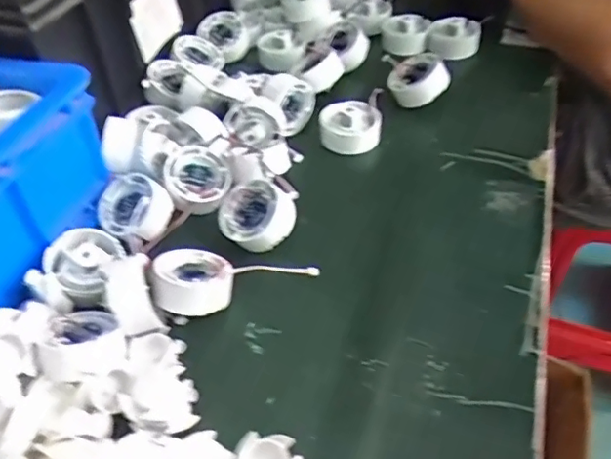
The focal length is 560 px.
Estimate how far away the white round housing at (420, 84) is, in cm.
59.1
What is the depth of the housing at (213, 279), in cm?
40.4
